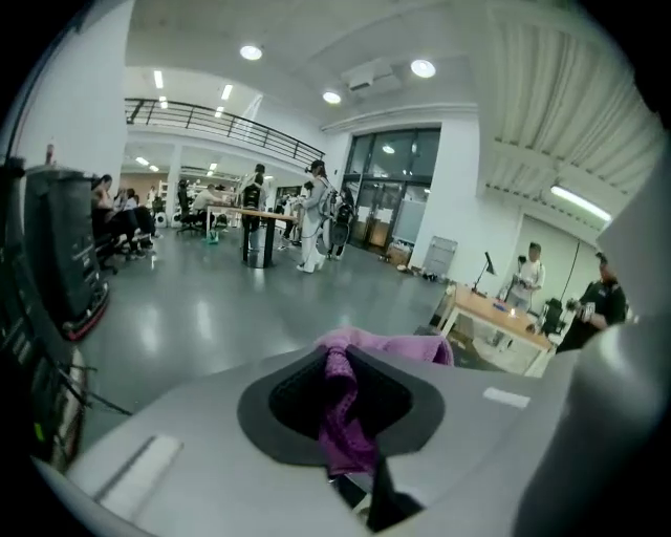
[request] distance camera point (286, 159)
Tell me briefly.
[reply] Looking through the camera, point (286, 159) is about 4.63 meters away.
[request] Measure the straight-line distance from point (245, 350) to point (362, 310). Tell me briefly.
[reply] Point (362, 310) lies at a distance from point (245, 350) of about 1.15 meters.
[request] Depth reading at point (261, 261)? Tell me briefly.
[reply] Measured from the camera, point (261, 261) is 2.17 meters away.
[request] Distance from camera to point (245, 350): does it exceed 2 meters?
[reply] no
